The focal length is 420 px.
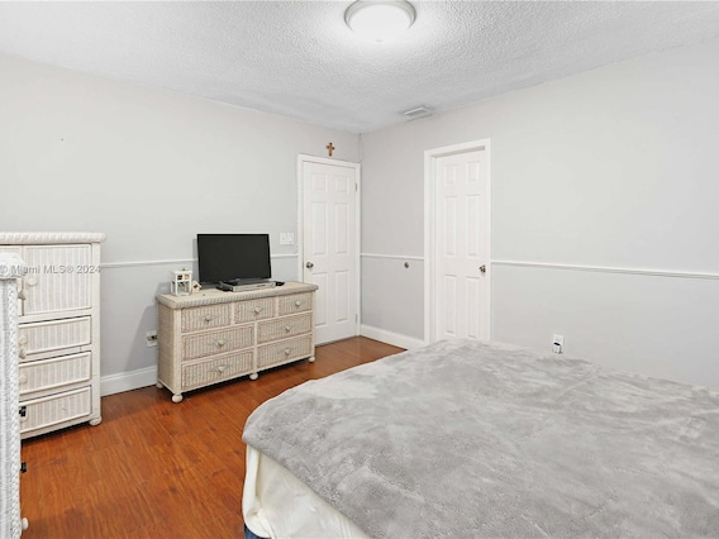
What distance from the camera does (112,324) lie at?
313 cm

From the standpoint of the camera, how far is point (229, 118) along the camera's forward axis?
3.69 metres

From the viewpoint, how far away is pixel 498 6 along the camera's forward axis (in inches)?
85.6

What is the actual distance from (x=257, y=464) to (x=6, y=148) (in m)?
2.72

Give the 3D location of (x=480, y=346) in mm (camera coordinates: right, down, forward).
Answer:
(636, 405, 2239)

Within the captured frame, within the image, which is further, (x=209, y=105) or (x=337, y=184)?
(x=337, y=184)

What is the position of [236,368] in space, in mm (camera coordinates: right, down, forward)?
(-1005, 806, 3356)

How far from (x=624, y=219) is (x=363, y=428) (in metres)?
2.58

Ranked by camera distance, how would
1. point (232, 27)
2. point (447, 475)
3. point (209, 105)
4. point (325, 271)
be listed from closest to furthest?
1. point (447, 475)
2. point (232, 27)
3. point (209, 105)
4. point (325, 271)

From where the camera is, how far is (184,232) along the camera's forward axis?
11.4 feet

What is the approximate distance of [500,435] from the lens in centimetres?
129

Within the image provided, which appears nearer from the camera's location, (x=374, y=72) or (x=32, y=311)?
(x=32, y=311)

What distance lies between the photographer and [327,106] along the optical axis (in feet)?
12.3

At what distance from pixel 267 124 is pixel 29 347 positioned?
2658 mm

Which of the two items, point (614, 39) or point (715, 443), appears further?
point (614, 39)

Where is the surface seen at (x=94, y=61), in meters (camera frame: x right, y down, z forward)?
(-1.77, -1.39, 2.73)

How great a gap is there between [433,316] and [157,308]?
2.57 meters

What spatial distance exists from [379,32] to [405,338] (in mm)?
3013

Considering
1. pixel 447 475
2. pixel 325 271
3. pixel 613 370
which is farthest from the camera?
pixel 325 271

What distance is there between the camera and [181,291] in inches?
129

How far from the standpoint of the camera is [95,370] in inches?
102

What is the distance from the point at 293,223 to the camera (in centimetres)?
425

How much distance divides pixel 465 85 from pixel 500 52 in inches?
23.1
